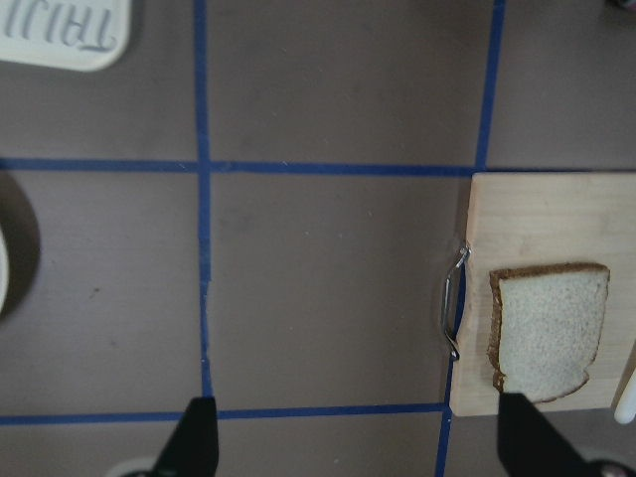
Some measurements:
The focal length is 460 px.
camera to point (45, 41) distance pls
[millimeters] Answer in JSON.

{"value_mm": 347}

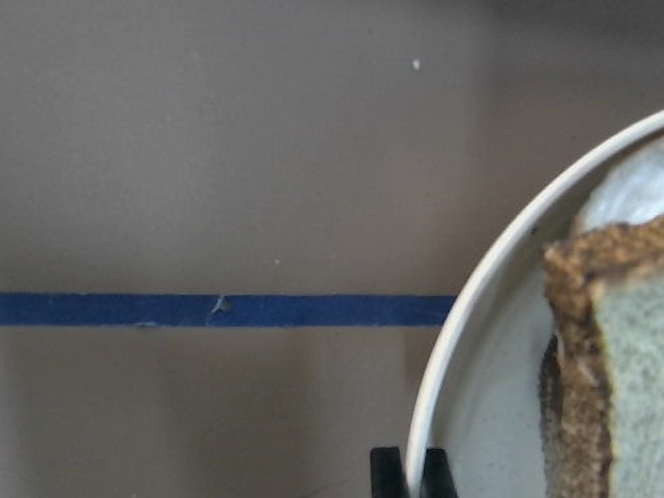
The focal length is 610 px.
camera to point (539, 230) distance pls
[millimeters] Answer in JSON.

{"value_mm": 173}

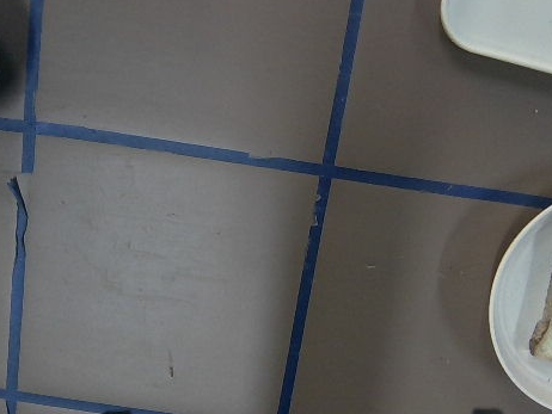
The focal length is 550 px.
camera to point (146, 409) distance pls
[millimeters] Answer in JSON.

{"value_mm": 485}

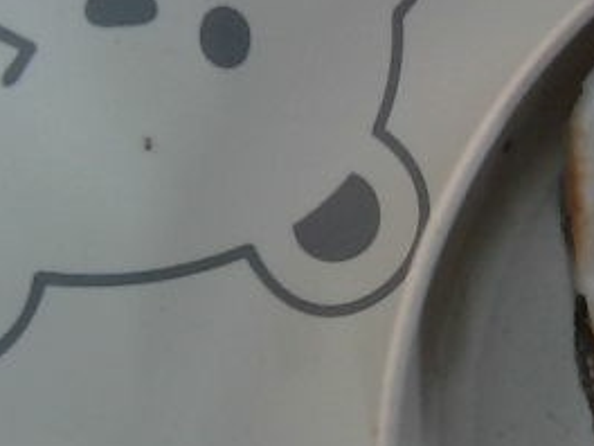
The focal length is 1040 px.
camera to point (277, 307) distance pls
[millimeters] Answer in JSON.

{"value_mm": 190}

